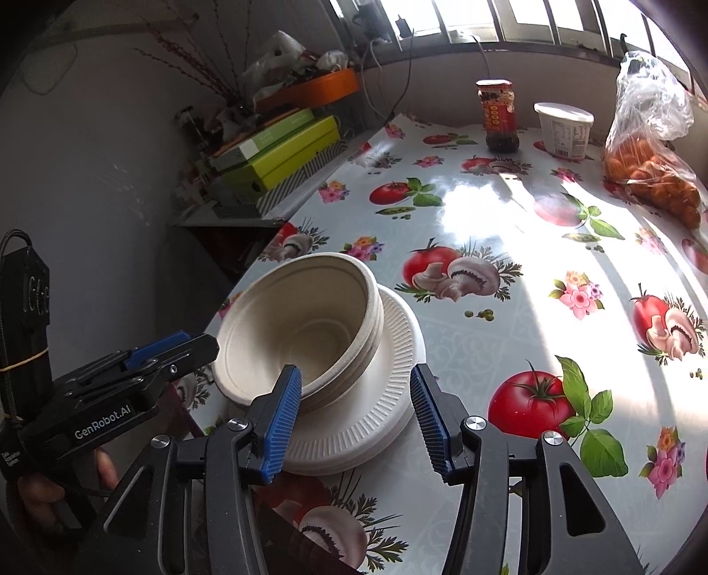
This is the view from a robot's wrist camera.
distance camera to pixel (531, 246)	237 millimeters.
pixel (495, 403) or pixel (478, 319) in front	Pixel (495, 403).
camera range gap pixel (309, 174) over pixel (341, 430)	404 millimeters.
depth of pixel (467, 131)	497 millimeters.
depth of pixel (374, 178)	447 millimeters.
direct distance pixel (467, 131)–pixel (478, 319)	518 millimeters.
